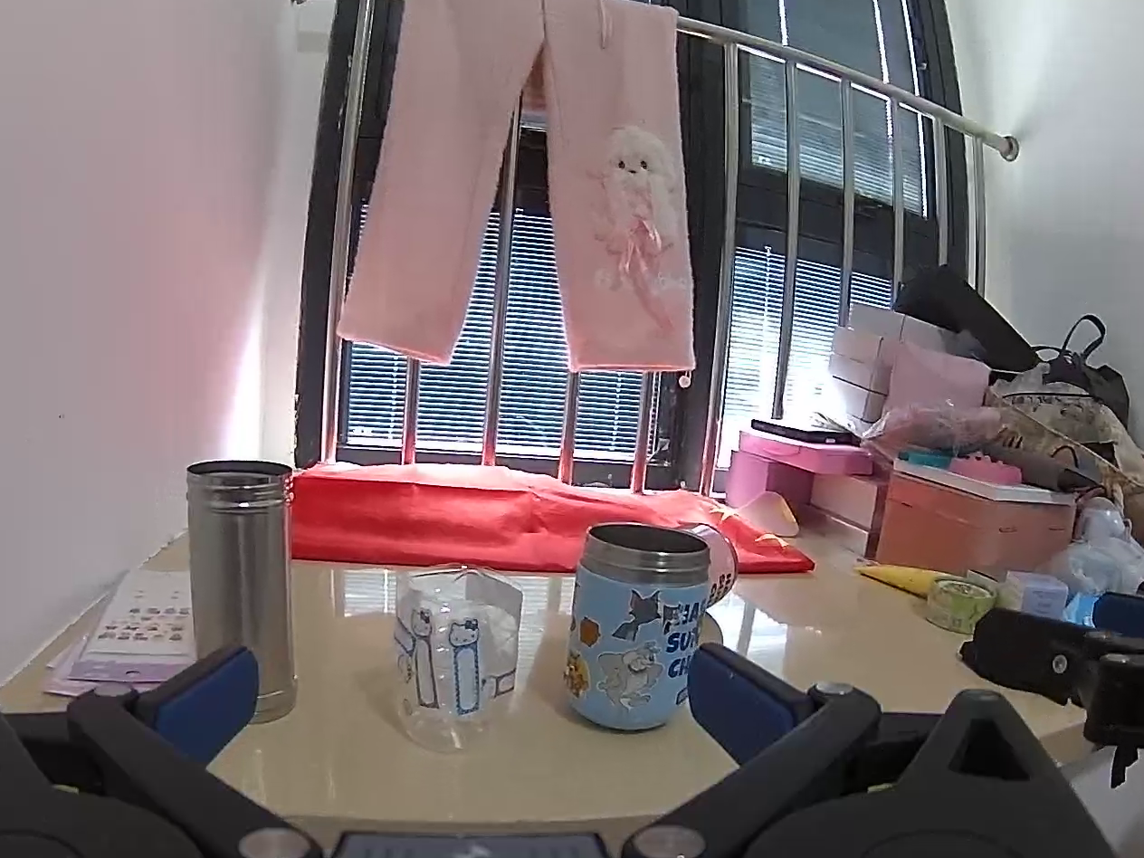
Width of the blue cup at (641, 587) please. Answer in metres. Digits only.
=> 0.076
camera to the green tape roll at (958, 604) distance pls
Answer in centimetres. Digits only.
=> 55.0
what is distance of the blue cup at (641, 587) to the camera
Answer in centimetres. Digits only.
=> 36.2
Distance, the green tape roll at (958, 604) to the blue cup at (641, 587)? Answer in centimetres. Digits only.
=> 44.1
